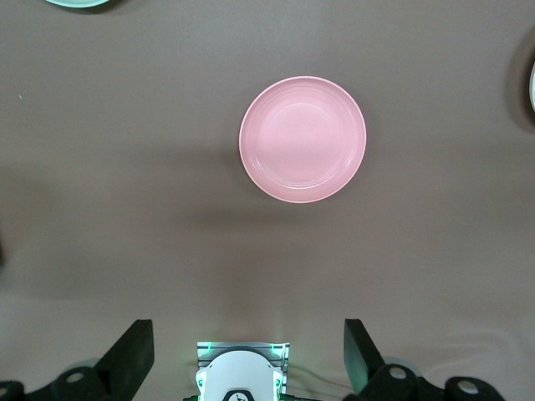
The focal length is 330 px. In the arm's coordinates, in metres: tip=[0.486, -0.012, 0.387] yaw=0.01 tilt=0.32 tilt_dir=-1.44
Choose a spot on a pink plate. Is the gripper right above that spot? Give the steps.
Pink plate: at (303, 129)
Spot straight below the gripper: (252, 147)
Offset right in the image ≈ 0.082 m
Offset up in the image ≈ 0.025 m
Image right, in the arm's axes = (cos(yaw), sin(yaw)) = (cos(0.01), sin(0.01)) = (1.000, 0.010)
Image up, in the arm's axes = (-sin(yaw), cos(yaw)) = (-0.010, 1.000)
Move = offset right × image right + offset up × image up = 0.082 × (1.000, 0.010) + 0.025 × (-0.010, 1.000) = (0.082, 0.026) m
Goal = tip + move = (0.486, -0.012) + (0.082, 0.026) = (0.568, 0.014) m
Length of the move = √(0.082² + 0.026²) = 0.086 m
Lined up (within 0.02 m)? 0.086 ≥ 0.02, so no
